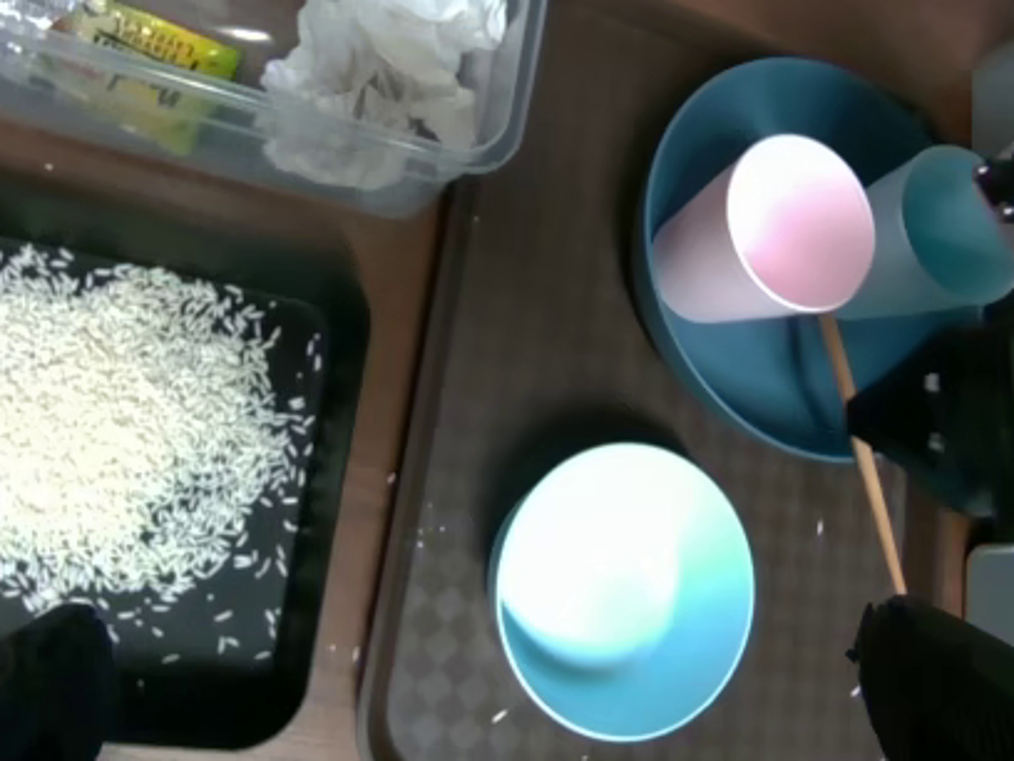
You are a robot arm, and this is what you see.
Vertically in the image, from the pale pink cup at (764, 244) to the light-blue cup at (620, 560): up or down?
down

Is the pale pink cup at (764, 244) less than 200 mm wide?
yes

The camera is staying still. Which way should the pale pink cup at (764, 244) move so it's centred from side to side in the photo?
left

